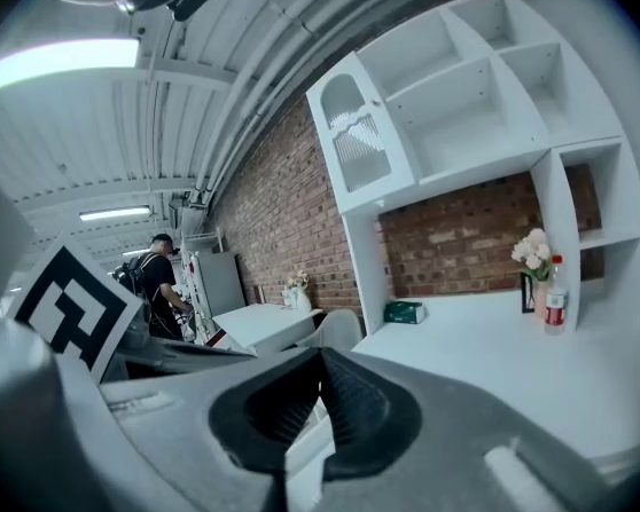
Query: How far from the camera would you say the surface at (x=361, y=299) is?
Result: Approx. 66.9 centimetres
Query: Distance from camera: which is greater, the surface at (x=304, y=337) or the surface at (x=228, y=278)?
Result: The surface at (x=228, y=278)
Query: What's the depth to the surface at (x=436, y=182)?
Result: Approx. 45.4 centimetres
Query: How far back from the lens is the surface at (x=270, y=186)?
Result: Approx. 155.7 centimetres
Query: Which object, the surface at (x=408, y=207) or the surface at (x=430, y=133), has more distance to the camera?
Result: The surface at (x=408, y=207)
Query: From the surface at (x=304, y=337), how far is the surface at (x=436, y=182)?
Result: Approx. 113.9 centimetres
